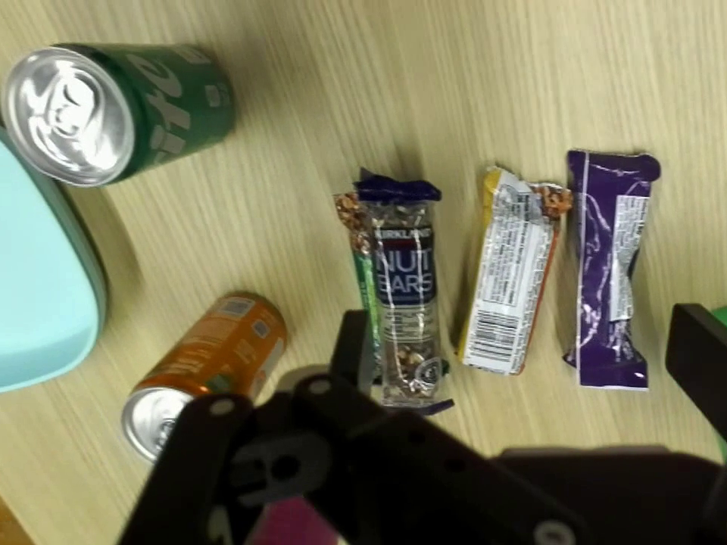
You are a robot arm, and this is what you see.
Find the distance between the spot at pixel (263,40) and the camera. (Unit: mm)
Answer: About 307 mm.
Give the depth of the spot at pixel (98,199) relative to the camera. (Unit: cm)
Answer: About 36.4 cm.
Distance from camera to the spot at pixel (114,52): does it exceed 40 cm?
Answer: No.
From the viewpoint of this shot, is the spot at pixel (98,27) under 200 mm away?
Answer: No.
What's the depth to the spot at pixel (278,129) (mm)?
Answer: About 324 mm.
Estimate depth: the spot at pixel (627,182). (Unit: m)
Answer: About 0.285 m.
